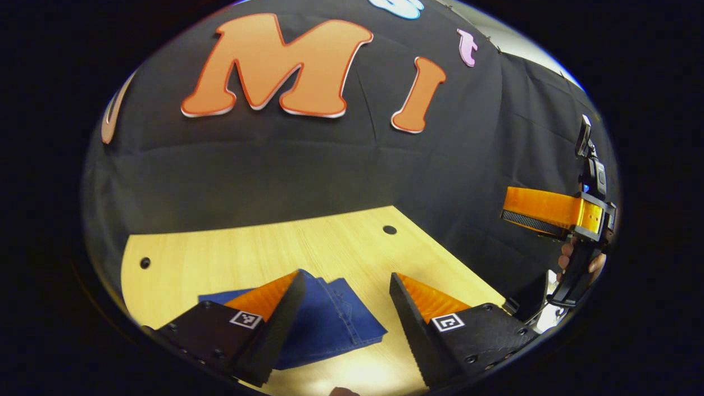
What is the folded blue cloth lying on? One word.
Table
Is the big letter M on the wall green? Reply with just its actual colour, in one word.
Orange
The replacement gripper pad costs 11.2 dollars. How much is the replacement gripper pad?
The replacement gripper pad costs 11.2 dollars.
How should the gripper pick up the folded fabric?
Gently pinch a folded edge
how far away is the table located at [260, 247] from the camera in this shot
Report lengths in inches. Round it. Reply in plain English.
The z-distance from the camera to the table located at [260, 247] is 19 inches.
